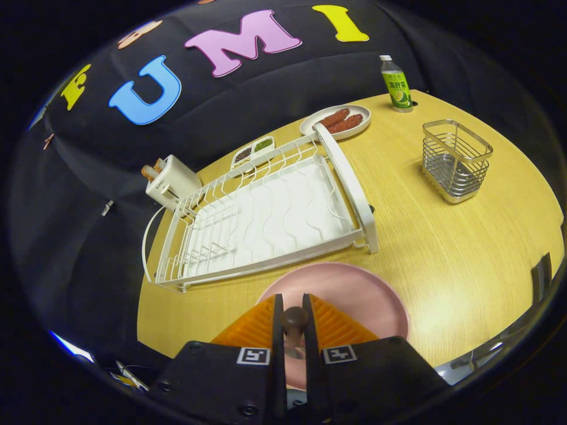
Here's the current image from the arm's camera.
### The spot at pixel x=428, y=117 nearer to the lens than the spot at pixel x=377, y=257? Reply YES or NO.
NO

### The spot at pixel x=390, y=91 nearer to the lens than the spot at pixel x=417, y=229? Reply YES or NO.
NO

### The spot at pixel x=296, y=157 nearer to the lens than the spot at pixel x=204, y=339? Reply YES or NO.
NO

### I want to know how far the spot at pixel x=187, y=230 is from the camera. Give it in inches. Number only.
19.8

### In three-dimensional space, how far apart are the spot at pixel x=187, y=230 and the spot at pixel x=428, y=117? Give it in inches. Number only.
30.1

